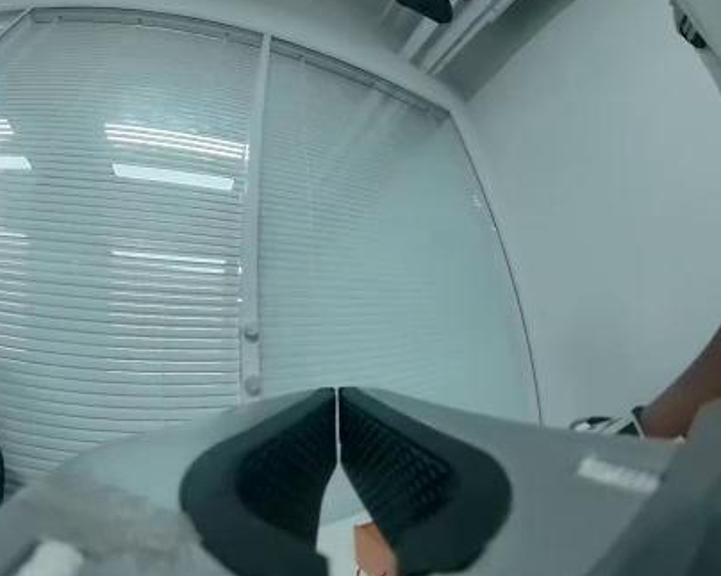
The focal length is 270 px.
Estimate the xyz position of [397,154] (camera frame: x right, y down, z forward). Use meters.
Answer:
(0.147, -0.494, 0.928)

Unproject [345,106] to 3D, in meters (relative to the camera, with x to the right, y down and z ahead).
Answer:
(-0.042, -0.675, 0.861)

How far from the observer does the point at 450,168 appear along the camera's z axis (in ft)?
3.606

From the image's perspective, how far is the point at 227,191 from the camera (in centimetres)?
56.1

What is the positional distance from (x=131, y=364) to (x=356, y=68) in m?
1.314

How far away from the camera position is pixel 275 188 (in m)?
0.633

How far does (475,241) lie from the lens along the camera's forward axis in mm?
1034

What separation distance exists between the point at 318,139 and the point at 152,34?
2.401 ft

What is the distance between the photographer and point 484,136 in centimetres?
128.8

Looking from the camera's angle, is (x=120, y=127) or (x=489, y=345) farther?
(x=489, y=345)

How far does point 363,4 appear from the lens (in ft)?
3.971

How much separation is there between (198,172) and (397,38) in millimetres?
1635

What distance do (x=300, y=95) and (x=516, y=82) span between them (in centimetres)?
114.5

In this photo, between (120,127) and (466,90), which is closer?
(120,127)

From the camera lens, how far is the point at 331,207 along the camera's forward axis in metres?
0.709

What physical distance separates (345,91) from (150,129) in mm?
738

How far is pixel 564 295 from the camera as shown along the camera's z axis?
97.0cm

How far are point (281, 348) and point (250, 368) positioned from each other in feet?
0.252

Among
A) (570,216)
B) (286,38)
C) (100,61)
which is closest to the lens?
(100,61)

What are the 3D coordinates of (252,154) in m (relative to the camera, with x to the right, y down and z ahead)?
(-0.279, -0.348, 0.610)

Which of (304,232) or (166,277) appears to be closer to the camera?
(166,277)

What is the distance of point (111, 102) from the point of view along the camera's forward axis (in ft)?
1.383

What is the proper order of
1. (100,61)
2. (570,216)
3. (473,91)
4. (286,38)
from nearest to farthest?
(100,61), (286,38), (570,216), (473,91)
